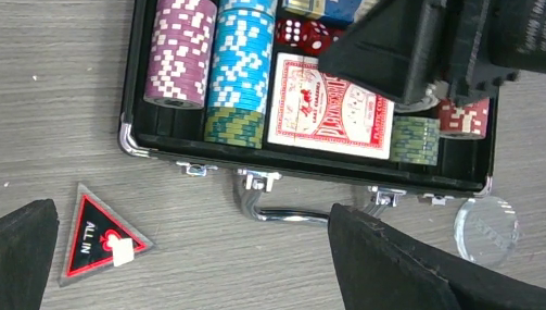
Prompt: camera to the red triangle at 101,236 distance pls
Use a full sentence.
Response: Relative to the camera, the red triangle at 101,236 sits at a depth of 30.1 centimetres.

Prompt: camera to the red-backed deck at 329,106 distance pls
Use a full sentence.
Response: Relative to the camera, the red-backed deck at 329,106 sits at a depth of 35.2 centimetres.

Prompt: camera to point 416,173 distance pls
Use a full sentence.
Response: Relative to the camera, point 416,173 sits at a depth of 38.5 centimetres.

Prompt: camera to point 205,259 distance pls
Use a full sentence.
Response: Relative to the camera, point 205,259 sits at a depth of 33.9 centimetres.

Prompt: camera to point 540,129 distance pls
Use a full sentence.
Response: Relative to the camera, point 540,129 sits at a depth of 48.1 centimetres.

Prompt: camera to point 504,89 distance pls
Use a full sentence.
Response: Relative to the camera, point 504,89 sits at a depth of 46.4 centimetres.

